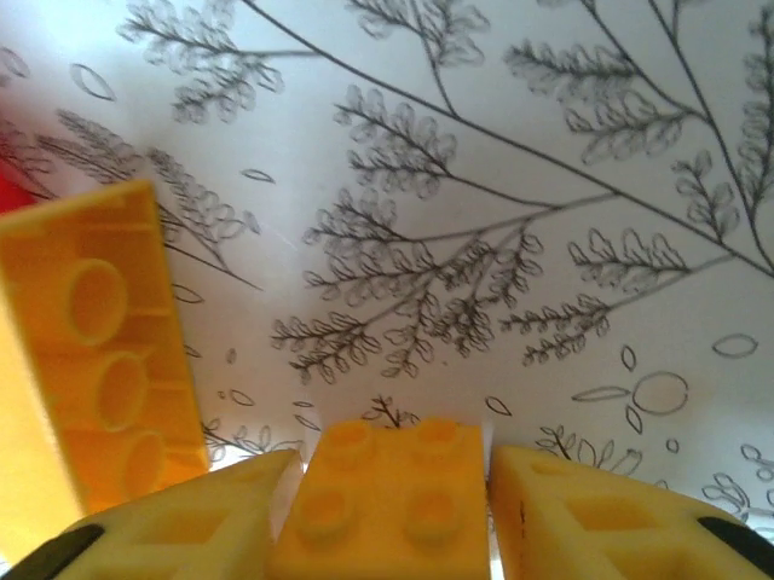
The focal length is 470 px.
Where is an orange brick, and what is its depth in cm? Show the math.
Location: (390, 505)
Opposite edges: (295, 499), (486, 499)
Apparent size = 486 - 295 = 191 px
Real size ≈ 3.0 cm
Distance from the camera = focal length · real size / apparent size = 470 · 3.0 / 191 = 7.4 cm
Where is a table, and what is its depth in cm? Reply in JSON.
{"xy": [544, 145], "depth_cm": 6.9}
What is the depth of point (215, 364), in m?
0.09
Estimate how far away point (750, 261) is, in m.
0.07
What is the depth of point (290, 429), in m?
0.10
